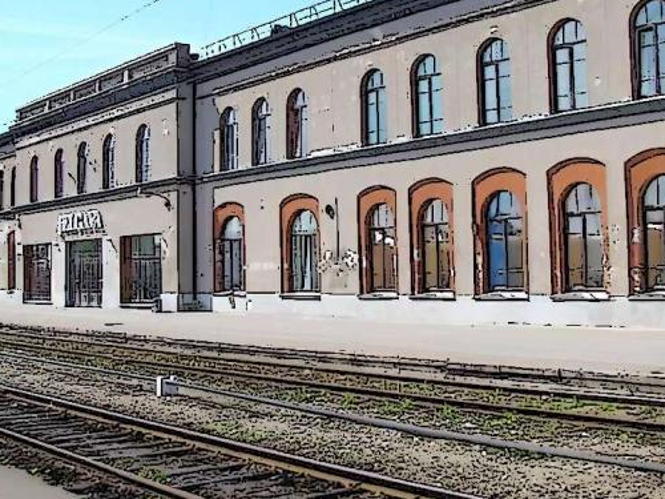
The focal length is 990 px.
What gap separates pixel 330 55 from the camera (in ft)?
109

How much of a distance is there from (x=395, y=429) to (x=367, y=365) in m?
9.27

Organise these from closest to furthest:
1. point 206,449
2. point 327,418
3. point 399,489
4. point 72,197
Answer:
point 399,489
point 206,449
point 327,418
point 72,197

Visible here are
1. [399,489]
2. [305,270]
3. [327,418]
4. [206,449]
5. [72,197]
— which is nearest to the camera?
[399,489]

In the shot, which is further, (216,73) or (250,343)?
(216,73)

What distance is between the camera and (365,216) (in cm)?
3176

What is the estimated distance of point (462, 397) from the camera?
13839 mm

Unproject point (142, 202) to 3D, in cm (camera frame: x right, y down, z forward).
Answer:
(-796, -197, 4243)

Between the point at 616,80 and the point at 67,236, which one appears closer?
the point at 616,80

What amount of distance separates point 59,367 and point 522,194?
42.8ft

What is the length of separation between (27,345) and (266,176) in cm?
1255

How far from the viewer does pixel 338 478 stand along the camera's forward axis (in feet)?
27.9

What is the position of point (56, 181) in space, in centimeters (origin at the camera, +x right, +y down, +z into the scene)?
(-1400, -347, 5149)

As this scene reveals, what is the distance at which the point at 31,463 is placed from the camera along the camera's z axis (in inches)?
394

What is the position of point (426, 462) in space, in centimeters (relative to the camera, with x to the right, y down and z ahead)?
(88, 199, 935)

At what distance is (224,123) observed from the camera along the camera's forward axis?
38964mm

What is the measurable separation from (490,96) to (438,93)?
6.91 feet

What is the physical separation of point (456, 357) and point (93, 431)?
9098 millimetres

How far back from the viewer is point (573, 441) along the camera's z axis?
10.1 metres

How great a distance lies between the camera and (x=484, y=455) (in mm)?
9518

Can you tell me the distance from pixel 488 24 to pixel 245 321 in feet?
40.4

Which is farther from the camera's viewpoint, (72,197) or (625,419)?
(72,197)

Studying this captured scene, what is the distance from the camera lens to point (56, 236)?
50.5m
